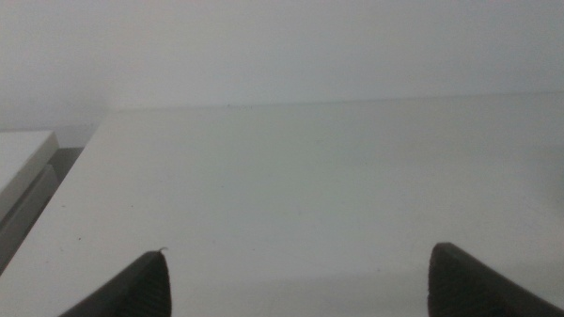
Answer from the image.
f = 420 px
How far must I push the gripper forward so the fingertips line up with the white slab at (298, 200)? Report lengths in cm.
28.6 centimeters
